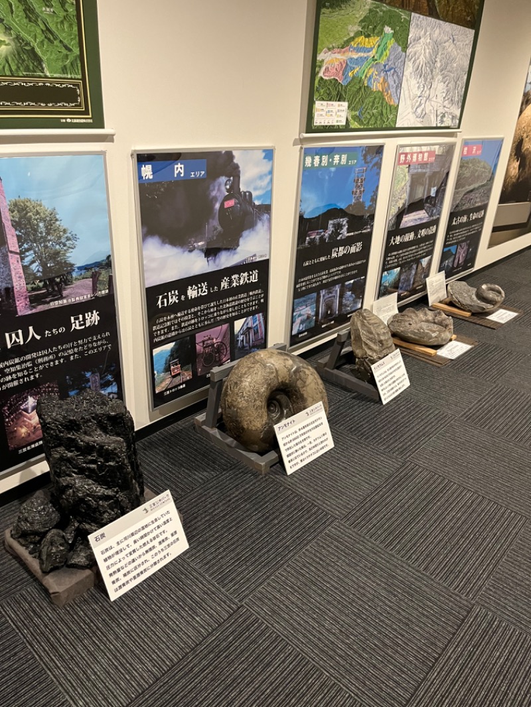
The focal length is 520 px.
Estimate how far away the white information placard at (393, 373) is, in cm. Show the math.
Edges: (398, 348), (383, 404)
Physical span ≈ 33.8 cm
Span in the image = √((398 − 383)² + (404 − 348)²) = 58 px
Distance = focal length × physical span ÷ span in the image = 520 × 33.8 ÷ 58 = 303.0 cm
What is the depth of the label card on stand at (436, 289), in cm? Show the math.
Edges: (434, 274), (438, 303)
Physical span ≈ 24.7 cm
Span in the image = √((438 − 434)² + (303 − 274)²) = 29 px
Distance = focal length × physical span ÷ span in the image = 520 × 24.7 ÷ 29 = 442.9 cm
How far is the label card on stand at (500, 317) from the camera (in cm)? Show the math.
Edges: (486, 319), (518, 313)
Physical span ≈ 27.0 cm
Span in the image = √((518 − 486)² + (319 − 313)²) = 33 px
Distance = focal length × physical span ÷ span in the image = 520 × 27.0 ÷ 33 = 425.5 cm
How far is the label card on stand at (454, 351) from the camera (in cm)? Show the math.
Edges: (436, 354), (473, 346)
Physical span ≈ 26.2 cm
Span in the image = √((473 − 436)² + (354 − 346)²) = 38 px
Distance = focal length × physical span ÷ span in the image = 520 × 26.2 ÷ 38 = 358.5 cm
